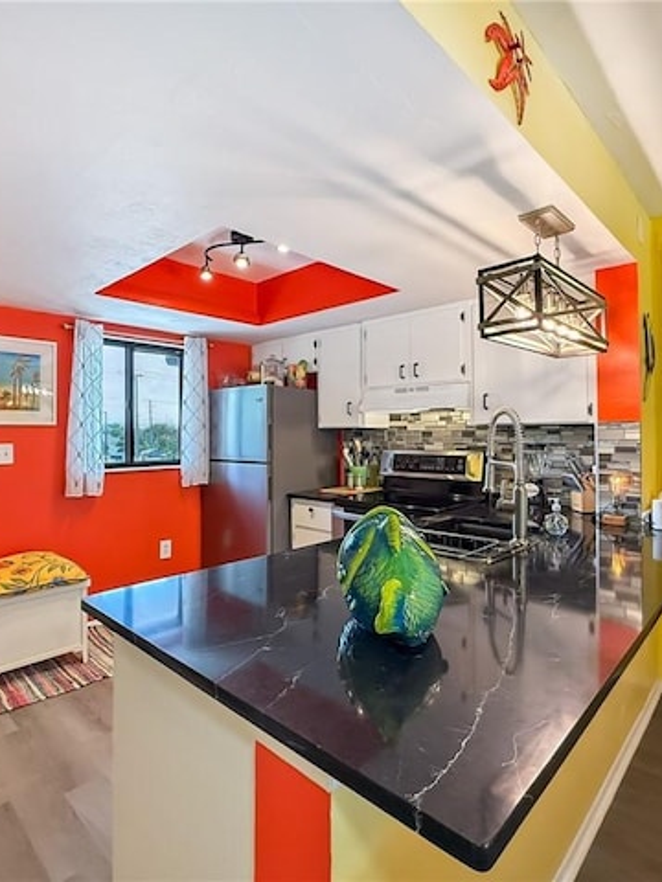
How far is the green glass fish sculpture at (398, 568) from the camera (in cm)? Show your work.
Opposite edges: (391, 506), (391, 640)
True span ≈ 26.0 cm
Span in pixels = 640 - 506 = 134 px
Focal length ≈ 510 px
Depth = focal length * true span / span in pixels = 510 * 26.0 / 134 = 99.0 cm
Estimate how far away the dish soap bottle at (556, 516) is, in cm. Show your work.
Opposite edges: (556, 498), (556, 537)
True span ≈ 17.2 cm
Span in pixels = 537 - 498 = 39 px
Depth = focal length * true span / span in pixels = 510 * 17.2 / 39 = 224.9 cm
